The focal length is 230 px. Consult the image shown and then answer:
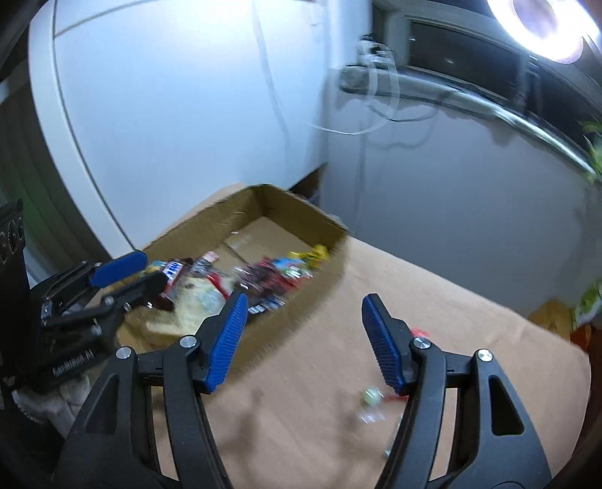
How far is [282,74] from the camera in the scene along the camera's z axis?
1.378 feet

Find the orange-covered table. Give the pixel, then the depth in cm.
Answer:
(433, 301), 24.2 cm

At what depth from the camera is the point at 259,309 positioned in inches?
7.93

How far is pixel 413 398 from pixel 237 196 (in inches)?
11.98

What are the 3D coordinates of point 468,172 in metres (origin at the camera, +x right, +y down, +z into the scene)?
(0.429, -0.168, 0.469)

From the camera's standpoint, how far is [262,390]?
0.186m

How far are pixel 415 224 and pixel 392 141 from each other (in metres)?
0.269

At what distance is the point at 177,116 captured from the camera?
292 mm

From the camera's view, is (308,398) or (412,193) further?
(412,193)

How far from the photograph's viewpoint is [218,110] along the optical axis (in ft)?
1.151

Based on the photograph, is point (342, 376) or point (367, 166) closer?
point (342, 376)

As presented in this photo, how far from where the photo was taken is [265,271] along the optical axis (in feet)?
0.705

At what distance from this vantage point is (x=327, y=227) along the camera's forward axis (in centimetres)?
26.4

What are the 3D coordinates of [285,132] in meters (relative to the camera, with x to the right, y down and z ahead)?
(-0.042, -0.256, 0.526)

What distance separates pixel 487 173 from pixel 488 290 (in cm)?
42.3

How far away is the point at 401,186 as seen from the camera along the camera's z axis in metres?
0.630

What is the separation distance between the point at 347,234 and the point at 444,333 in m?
0.162

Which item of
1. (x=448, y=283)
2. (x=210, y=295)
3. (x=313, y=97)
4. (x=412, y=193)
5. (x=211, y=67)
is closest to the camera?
(x=210, y=295)
